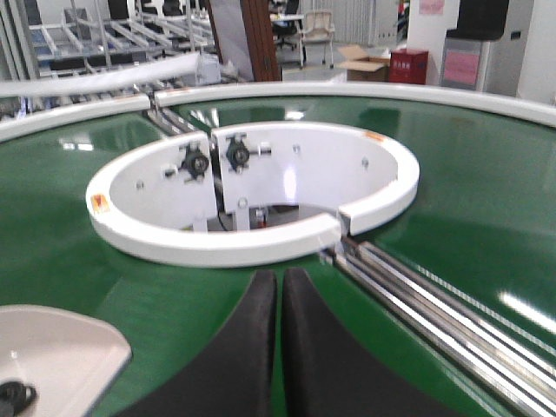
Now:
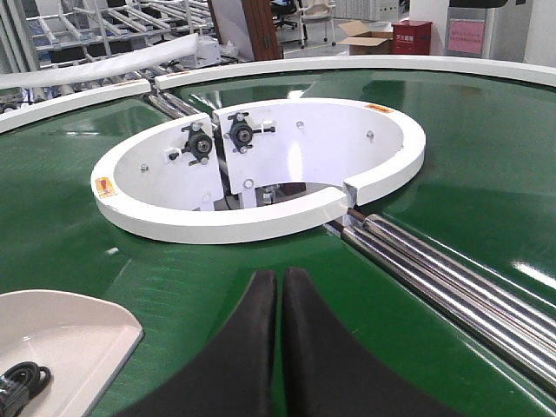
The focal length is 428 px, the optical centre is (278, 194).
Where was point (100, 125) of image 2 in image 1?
[97, 138]
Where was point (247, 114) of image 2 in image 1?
[244, 135]
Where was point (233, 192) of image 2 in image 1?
[226, 210]
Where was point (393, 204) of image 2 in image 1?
[386, 233]
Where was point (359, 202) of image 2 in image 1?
[352, 230]
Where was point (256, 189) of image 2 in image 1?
[250, 209]
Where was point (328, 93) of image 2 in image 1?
[325, 118]
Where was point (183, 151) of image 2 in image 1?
[179, 169]
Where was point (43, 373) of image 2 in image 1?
[28, 392]
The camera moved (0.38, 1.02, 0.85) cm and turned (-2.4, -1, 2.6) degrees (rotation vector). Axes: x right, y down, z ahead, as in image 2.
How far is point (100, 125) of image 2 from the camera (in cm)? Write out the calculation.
In image 1: (97, 138)
Lens distortion: small
Without the rotation = (97, 138) rotated by (2.4, 1, -2.6) degrees = (102, 128)
Shift in y = 128 - 125 = 3 px, too small to triangulate
Depth by eye ≈ 118.7 cm
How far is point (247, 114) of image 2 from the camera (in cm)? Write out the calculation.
In image 1: (244, 135)
Lens distortion: small
Without the rotation = (244, 135) rotated by (2.4, 1, -2.6) degrees = (248, 118)
Shift in y = 118 - 114 = 4 px, too small to triangulate
Depth by eye ≈ 109.3 cm
